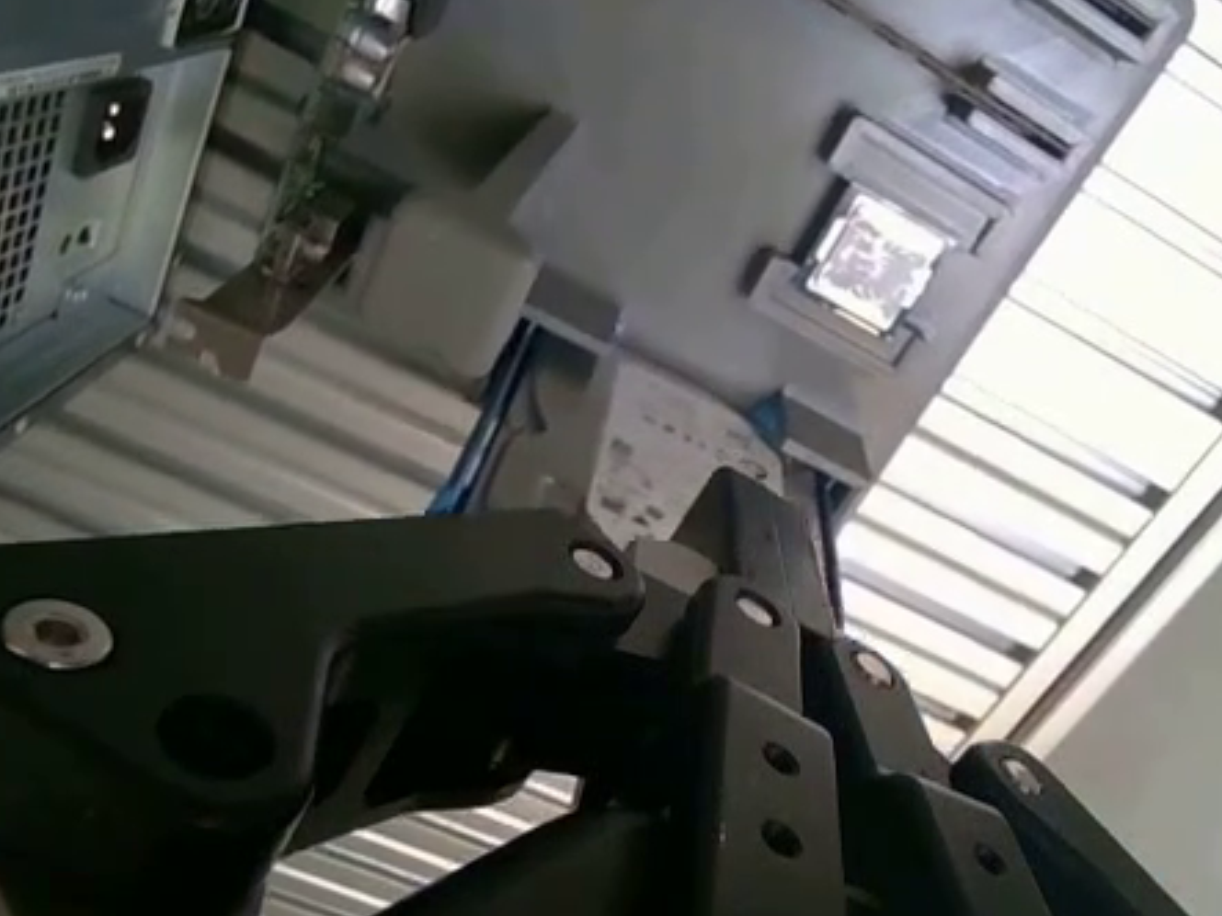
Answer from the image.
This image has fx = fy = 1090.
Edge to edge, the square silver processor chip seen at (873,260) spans 4 cm.
